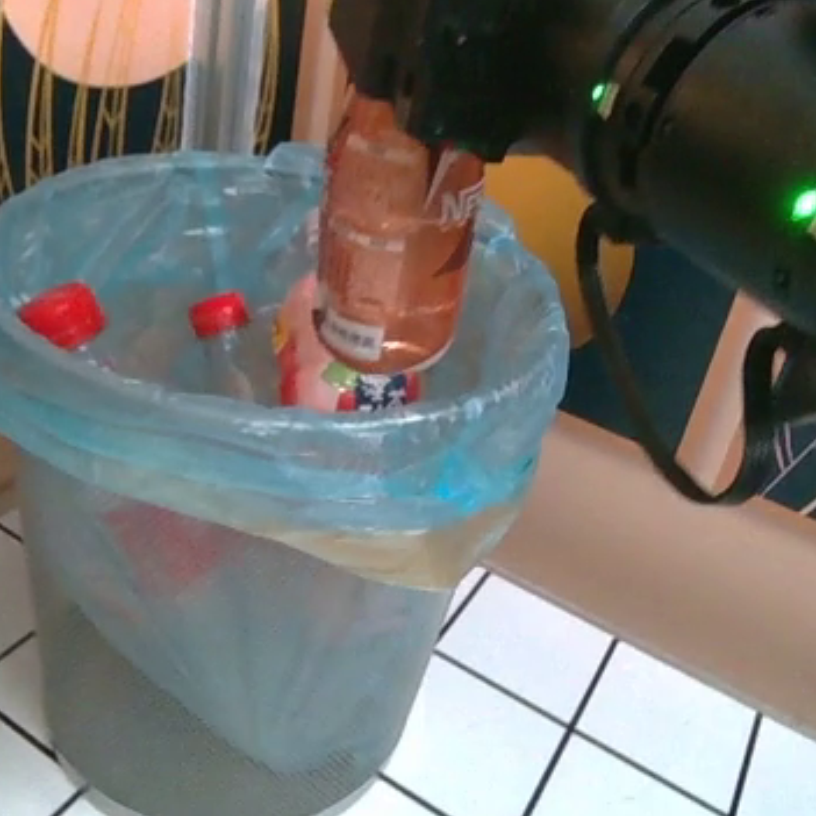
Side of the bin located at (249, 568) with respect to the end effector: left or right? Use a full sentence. For alignment with the bin, the direction of travel is left.
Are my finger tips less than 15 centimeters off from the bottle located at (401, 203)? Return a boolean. False
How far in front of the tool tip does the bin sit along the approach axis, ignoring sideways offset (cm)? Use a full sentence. The approach depth from the fingertips to the bin is about 20 centimeters.
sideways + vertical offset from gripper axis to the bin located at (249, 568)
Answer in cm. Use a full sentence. Aligning the claw with the bin located at (249, 568) in the gripper's own frame takes 6 centimeters left and 16 centimeters down.
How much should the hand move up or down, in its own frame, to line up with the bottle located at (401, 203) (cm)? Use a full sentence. The gripper's vertical error to the bottle located at (401, 203), expressed in its own frame, is 2 centimeters down.
